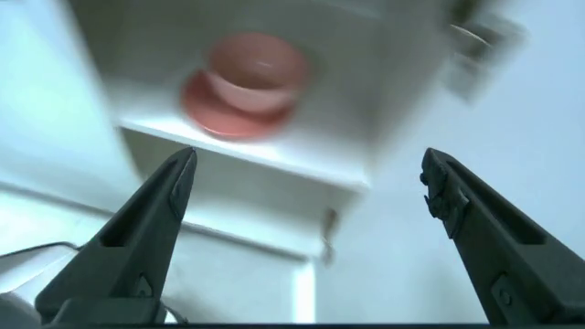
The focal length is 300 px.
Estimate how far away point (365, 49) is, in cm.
57.7
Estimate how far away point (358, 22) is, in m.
0.630
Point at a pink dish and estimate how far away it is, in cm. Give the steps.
Pixel: (259, 65)
Edges: (210, 57), (301, 87)
Span in pixels = √((301 - 210)² + (87 - 57)²) = 96 px
True span ≈ 13.6 cm
Distance = focal length × true span / span in pixels = 300 × 13.6 / 96 = 42.5 cm
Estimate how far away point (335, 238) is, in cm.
53.5
